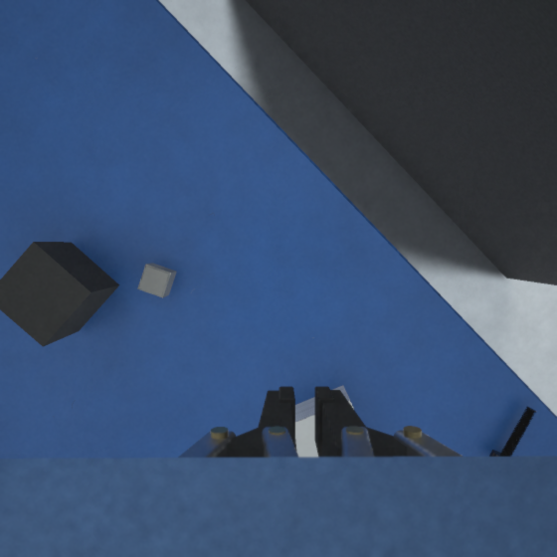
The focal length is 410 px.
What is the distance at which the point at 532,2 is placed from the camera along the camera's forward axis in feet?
1.612

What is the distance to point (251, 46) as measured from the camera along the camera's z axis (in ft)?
3.870

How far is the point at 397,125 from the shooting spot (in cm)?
102.5

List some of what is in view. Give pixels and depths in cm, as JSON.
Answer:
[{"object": "cube", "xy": [157, 279], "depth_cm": 31.2}, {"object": "bolt", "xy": [515, 434], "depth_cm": 33.3}, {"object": "block", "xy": [54, 290], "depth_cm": 28.2}]

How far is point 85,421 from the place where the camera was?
0.342 meters

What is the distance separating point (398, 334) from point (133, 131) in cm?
26.6

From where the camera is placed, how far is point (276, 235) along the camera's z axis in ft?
1.083

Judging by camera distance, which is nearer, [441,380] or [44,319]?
[44,319]

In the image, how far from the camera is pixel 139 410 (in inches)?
13.46

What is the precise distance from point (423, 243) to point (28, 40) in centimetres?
110.5

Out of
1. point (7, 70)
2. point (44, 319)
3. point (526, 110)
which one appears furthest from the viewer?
point (526, 110)

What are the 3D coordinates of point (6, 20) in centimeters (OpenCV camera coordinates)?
(-20.9, -19.8, 31.6)

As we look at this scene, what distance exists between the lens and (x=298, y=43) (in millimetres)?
1107

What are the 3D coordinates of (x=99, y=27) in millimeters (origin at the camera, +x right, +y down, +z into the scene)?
(-137, -193, 317)

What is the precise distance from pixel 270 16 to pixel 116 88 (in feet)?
3.231

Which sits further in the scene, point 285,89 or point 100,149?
point 285,89

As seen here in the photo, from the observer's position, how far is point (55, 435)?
34.3 cm

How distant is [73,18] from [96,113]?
73 millimetres
